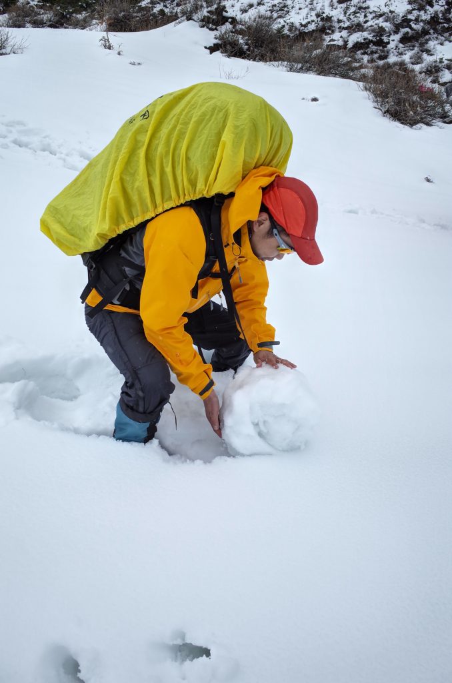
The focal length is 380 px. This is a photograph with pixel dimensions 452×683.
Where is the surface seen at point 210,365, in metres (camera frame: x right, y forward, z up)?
(-0.06, 1.41, -0.09)

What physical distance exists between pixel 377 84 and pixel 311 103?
4.86 feet

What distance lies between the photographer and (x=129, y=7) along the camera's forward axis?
337 inches

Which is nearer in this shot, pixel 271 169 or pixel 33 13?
pixel 271 169

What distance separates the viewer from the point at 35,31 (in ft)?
19.1

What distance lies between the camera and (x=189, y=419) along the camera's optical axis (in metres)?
1.63

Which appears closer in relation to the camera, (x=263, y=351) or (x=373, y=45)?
(x=263, y=351)

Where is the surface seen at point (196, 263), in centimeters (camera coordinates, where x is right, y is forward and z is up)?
(-9, 117, 24)

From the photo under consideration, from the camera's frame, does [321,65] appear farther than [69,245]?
Yes

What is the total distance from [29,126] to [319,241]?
2761 mm

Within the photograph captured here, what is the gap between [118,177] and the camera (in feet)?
3.63

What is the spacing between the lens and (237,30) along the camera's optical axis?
7445 mm

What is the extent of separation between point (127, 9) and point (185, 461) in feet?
35.3

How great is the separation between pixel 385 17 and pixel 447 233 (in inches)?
310

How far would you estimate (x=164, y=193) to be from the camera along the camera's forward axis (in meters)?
1.10

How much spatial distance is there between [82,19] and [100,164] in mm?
10649

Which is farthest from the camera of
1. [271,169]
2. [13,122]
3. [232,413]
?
[13,122]

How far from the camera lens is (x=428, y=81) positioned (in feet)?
22.1

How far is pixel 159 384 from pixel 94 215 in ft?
1.98

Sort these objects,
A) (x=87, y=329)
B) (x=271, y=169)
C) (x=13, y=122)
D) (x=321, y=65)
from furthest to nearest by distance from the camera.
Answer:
(x=321, y=65)
(x=13, y=122)
(x=87, y=329)
(x=271, y=169)

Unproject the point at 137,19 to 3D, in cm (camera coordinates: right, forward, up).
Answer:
(-194, 834, 709)

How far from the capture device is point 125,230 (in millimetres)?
1209

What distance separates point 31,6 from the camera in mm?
8633
